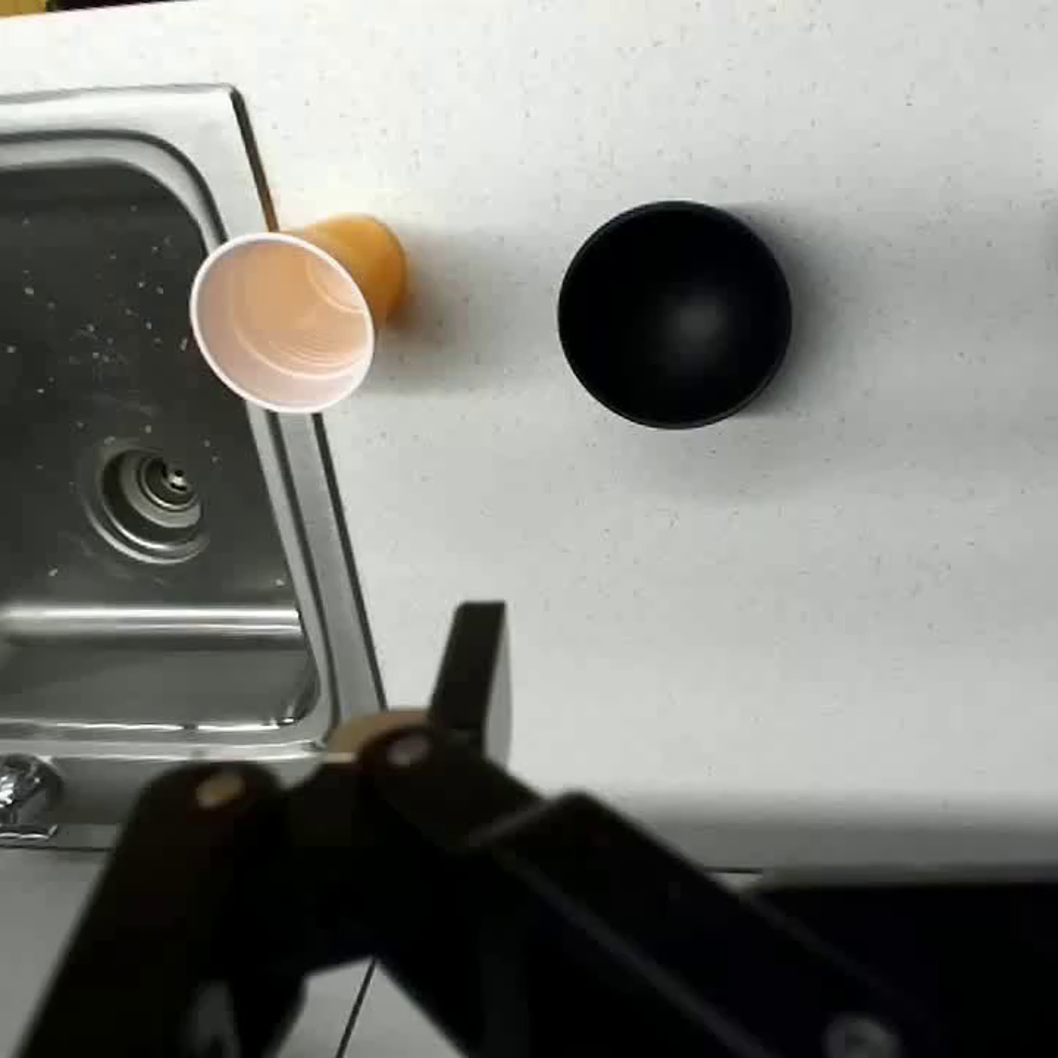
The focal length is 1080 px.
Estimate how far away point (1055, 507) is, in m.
0.65
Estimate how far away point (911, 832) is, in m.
0.78
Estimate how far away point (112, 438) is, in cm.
85.9
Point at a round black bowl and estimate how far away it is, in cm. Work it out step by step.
Location: (675, 288)
Edges: (593, 235), (755, 396)
Size in the image = sqrt((755 - 593)^2 + (396 - 235)^2) = 228 px
Physical size: about 12.1 cm
Depth = focal length * physical size / size in the image = 1080 * 12.1 / 228 = 57.3 cm
